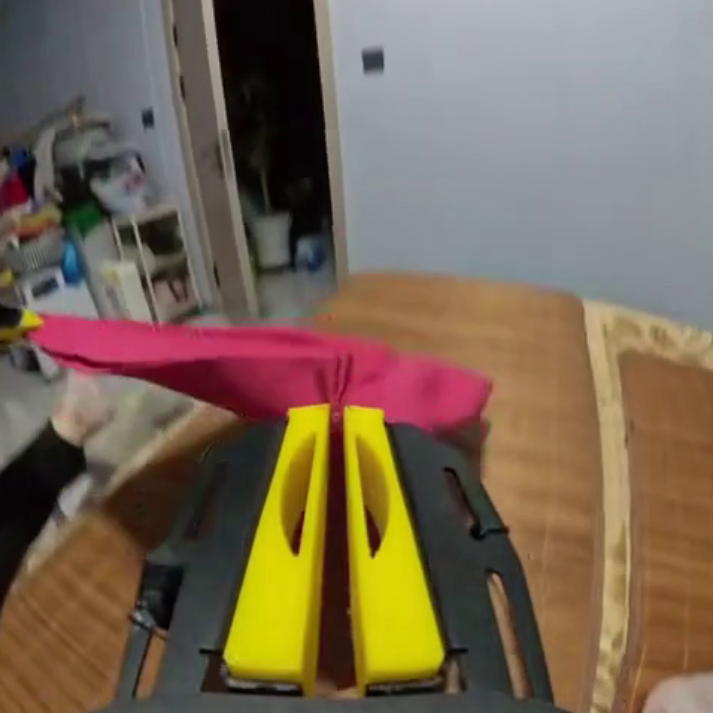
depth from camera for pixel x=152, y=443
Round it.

0.96 m.

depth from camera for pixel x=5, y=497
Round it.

0.67 m.

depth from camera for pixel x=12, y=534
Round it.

0.62 m.

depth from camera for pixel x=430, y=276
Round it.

1.81 m.

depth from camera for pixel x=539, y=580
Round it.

0.58 m.

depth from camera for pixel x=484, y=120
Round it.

1.98 m.

